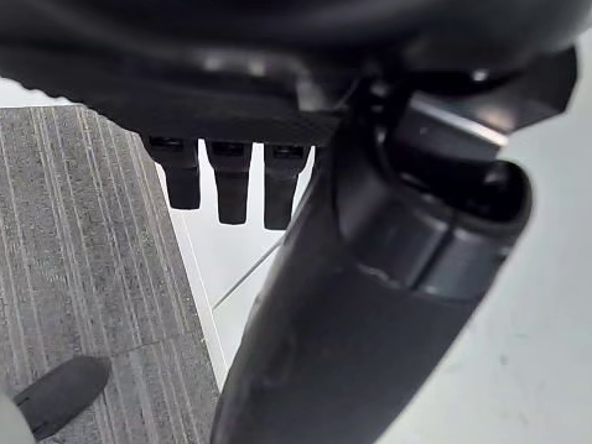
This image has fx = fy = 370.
Looking at this photo, is pixel x=417, y=218 or pixel x=287, y=422 farther from where the picture was taken? Answer: pixel x=287, y=422
Say which is nearer to the lens: pixel x=427, y=62 or pixel x=586, y=431. Answer: pixel x=427, y=62
closer one? pixel x=8, y=225 / pixel x=260, y=382 Answer: pixel x=260, y=382
Depth estimate for pixel x=156, y=205, please. Give it in centimetres. A rough figure will do. Answer: 67
how far apart pixel x=8, y=225 and pixel x=287, y=422
Give it in centimetres. A rough figure will do. Answer: 69
